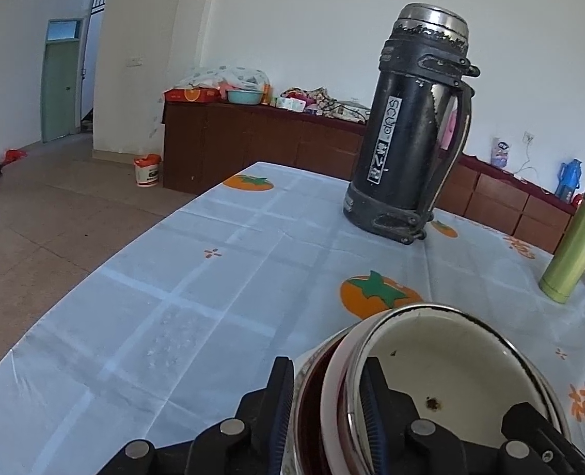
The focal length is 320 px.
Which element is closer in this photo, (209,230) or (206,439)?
(206,439)

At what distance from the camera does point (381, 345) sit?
0.421ft

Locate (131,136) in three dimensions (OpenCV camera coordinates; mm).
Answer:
(-1755, -1146, 3031)

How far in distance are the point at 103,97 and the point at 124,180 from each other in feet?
4.19

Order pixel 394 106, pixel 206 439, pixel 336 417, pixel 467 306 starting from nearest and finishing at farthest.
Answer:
pixel 206 439, pixel 336 417, pixel 467 306, pixel 394 106

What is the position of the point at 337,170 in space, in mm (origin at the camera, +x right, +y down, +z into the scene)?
(305, -465, 2148)

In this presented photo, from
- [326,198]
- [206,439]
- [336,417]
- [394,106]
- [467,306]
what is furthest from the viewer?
[326,198]

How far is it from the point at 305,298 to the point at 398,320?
0.518ft

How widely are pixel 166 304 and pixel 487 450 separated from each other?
9.84 inches

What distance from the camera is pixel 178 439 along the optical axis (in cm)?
14.9

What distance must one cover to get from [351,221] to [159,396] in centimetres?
35.0

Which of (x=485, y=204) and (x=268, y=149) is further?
(x=268, y=149)

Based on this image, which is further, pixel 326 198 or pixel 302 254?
pixel 326 198

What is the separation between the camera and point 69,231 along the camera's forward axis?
1.86m

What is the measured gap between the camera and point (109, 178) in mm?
2764

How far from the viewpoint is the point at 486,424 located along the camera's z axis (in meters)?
0.11

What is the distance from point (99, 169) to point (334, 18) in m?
2.73

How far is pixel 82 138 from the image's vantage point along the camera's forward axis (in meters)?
4.27

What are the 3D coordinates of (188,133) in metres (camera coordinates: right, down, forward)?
(-0.842, -0.852, 2.373)

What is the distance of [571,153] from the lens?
174.7 centimetres

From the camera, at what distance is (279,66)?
7.701 ft

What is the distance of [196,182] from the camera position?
2548 millimetres

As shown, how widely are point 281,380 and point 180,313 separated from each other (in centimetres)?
17.3
